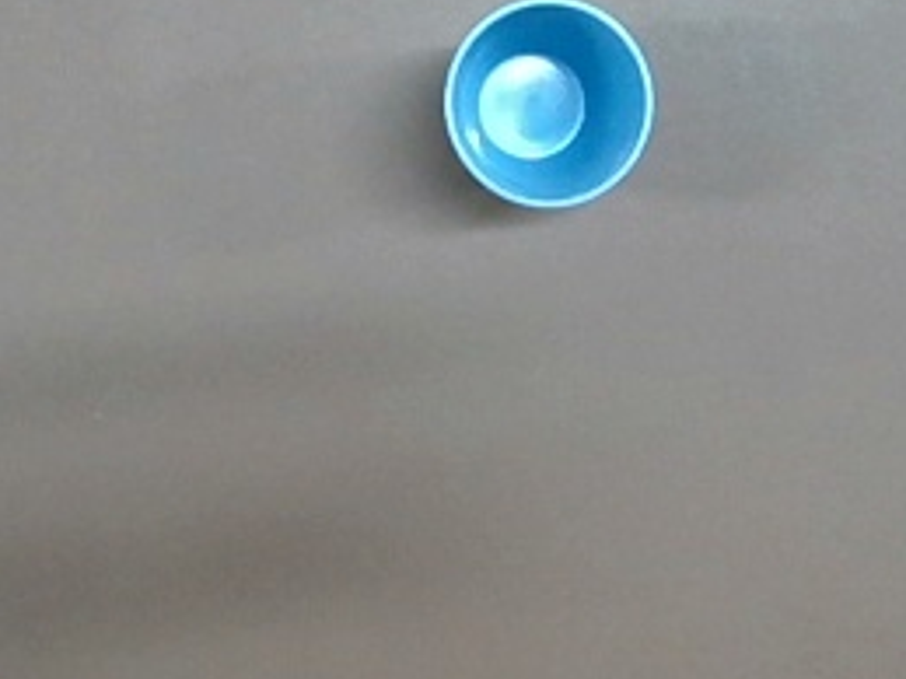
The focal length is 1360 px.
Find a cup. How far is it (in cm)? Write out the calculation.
Position in the image: (547, 99)
Edge pixels: (446, 103), (652, 103)
Apparent span = 652 - 446 = 206 px
True span ≈ 8.7 cm
Depth = focal length × true span / apparent span = 1360 × 8.7 / 206 = 57.4 cm
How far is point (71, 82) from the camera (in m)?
0.614
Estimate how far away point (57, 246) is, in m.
0.627
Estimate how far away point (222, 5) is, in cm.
60.9
